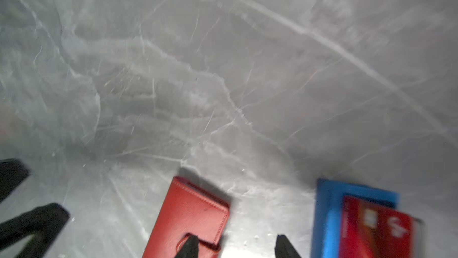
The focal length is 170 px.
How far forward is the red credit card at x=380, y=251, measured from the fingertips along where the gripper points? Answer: That'd be 10 millimeters.
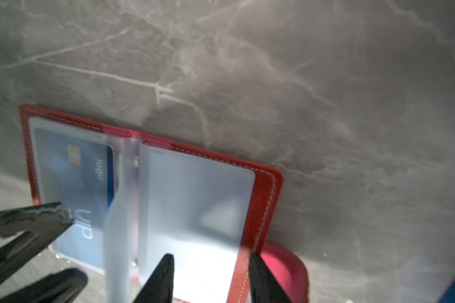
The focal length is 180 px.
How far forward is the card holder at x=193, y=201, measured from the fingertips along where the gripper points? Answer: That'd be 20 millimeters.
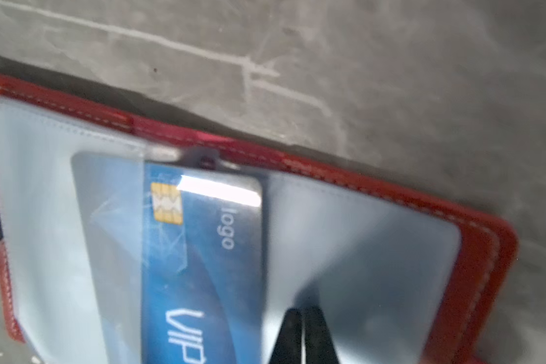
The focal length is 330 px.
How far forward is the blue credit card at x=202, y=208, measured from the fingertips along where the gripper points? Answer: That'd be 8 millimeters.
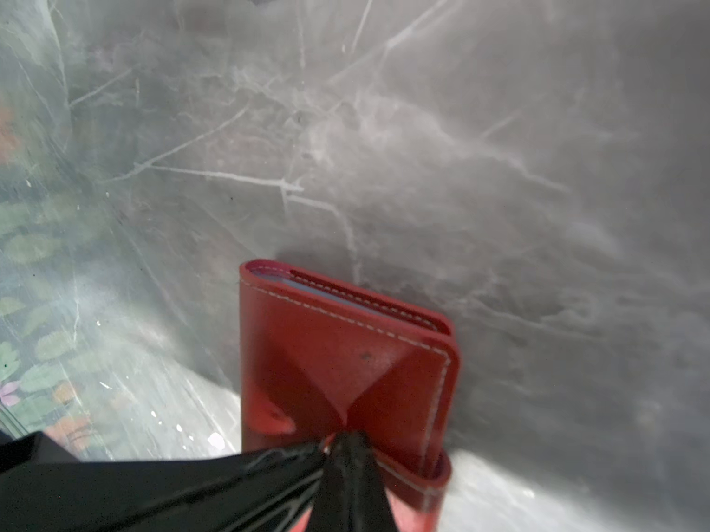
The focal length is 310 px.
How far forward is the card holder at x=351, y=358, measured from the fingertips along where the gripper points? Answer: That'd be 7 millimeters.
